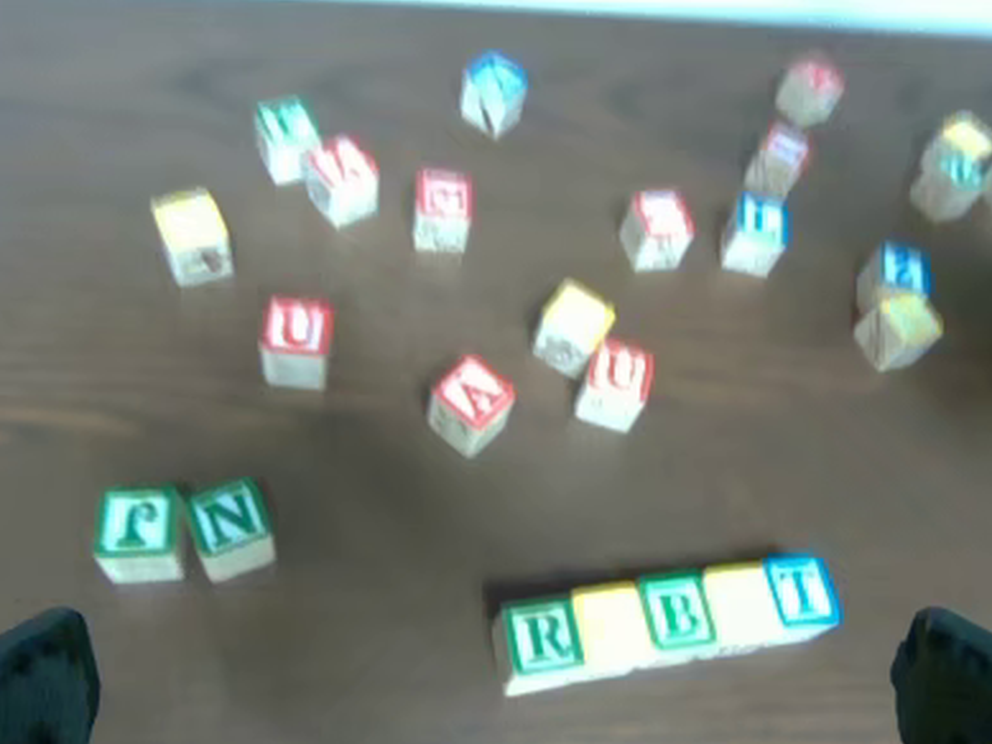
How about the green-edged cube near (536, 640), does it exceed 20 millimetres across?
Yep.
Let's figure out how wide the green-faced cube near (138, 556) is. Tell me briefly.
For the green-faced cube near (138, 556), the width is 3.1 centimetres.
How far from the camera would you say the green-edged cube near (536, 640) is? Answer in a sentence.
The range from the camera to the green-edged cube near (536, 640) is 33.8 centimetres.
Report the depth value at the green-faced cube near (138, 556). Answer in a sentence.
The green-faced cube near (138, 556) lies at roughly 33.0 centimetres from the camera.
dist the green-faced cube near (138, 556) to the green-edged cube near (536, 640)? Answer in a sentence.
The green-faced cube near (138, 556) and the green-edged cube near (536, 640) sit about 16.4 centimetres from each other.
